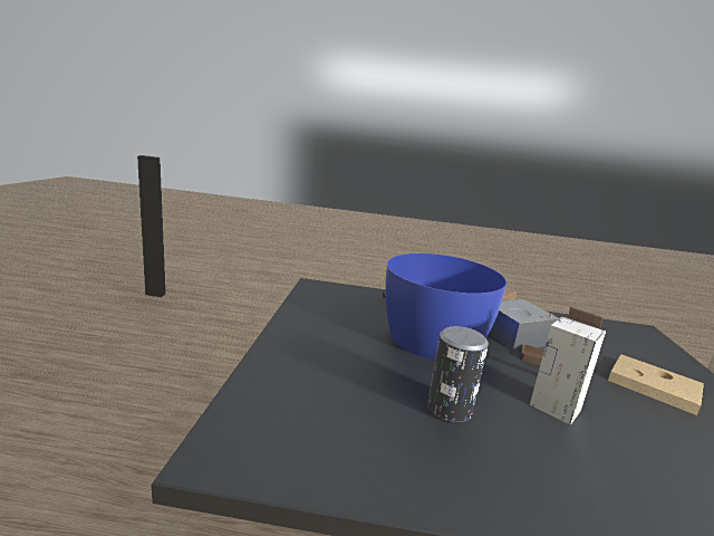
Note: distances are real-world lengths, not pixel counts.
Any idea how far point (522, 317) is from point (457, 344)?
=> 0.331 m.
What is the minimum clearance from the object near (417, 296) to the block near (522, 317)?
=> 0.027 m.
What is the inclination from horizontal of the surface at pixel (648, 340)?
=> 0 degrees.
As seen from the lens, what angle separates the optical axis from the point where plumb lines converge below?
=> 72 degrees.
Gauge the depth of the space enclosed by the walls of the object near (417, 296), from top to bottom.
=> 0.133 m.
